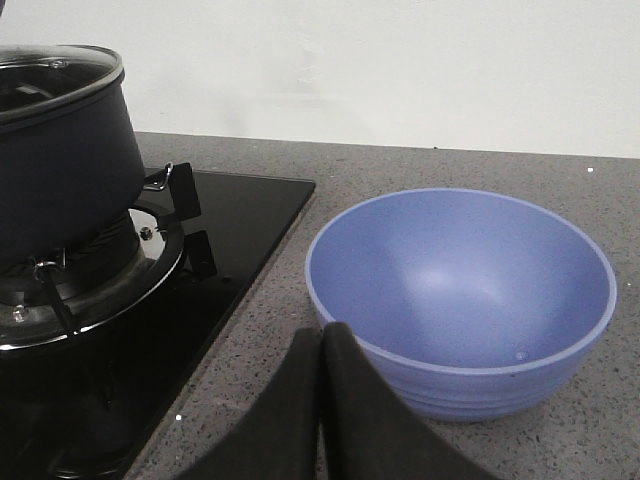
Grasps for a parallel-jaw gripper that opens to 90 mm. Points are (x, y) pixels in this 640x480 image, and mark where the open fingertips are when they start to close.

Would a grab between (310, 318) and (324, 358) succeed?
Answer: No

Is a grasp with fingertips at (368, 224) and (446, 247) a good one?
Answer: No

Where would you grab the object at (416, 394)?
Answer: [[289, 345], [344, 329]]

